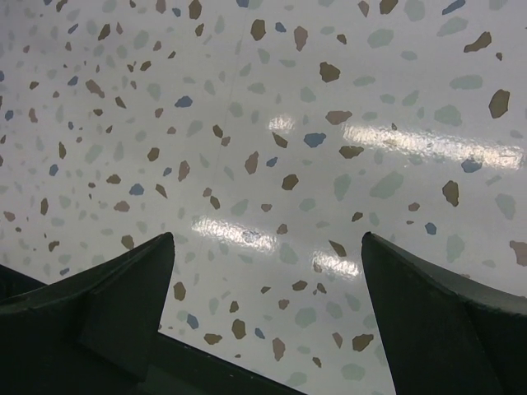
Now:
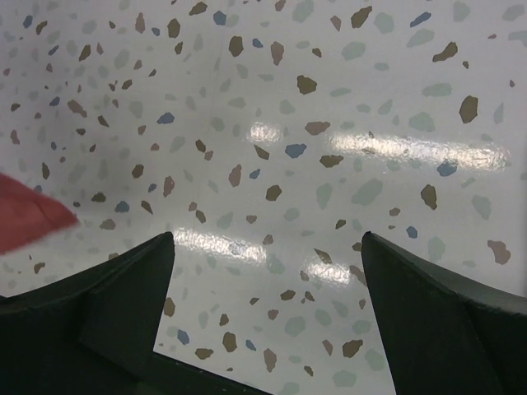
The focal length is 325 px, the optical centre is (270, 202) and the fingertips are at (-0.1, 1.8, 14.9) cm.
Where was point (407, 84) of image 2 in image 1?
[435, 75]
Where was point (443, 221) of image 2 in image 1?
[464, 219]
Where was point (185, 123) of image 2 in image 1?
[203, 107]
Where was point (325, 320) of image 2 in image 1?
[336, 313]
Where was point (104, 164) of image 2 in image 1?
[120, 146]
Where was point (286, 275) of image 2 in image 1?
[299, 265]
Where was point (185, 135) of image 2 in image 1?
[203, 119]
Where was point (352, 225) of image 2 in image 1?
[368, 219]
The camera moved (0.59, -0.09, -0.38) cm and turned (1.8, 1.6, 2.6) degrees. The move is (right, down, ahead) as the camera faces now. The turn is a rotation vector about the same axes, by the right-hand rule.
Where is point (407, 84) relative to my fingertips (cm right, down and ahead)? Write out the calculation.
Same point in image 1: (435, 75)
Lens distortion: small
With the camera's turn undone = (435, 75) rotated by (-1.8, -1.6, -2.6) degrees = (416, 81)
Parallax in x = 416 - 407 = 9 px, too small to triangulate
Depth ~ 25.4 cm
Right of the camera = (x - centre x) * depth / focal length = (407 - 270) * 25.4 / 325 = 10.7 cm
Down from the camera = (y - centre y) * depth / focal length = (84 - 202) * 25.4 / 325 = -9.2 cm
Offset = (right, down, depth) - fingertips = (10.7, -9.2, 25.4) - (-0.1, 1.8, 14.9) = (10.8, -11.0, 10.5) cm
Would closing now pinch that exact spot? no
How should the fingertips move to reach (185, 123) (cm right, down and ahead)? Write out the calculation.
Same point in image 1: (203, 107)
Lens distortion: small
With the camera's turn undone = (203, 107) rotated by (-1.8, -1.6, -2.6) degrees = (190, 121)
Parallax in x = 190 - 185 = 5 px, too small to triangulate
Depth ~ 31.2 cm
Right of the camera = (x - centre x) * depth / focal length = (185 - 270) * 31.2 / 325 = -8.2 cm
Down from the camera = (y - centre y) * depth / focal length = (123 - 202) * 31.2 / 325 = -7.6 cm
Offset = (right, down, depth) - fingertips = (-8.2, -7.6, 31.2) - (-0.1, 1.8, 14.9) = (-8.1, -9.4, 16.3) cm
Would closing now pinch that exact spot? no
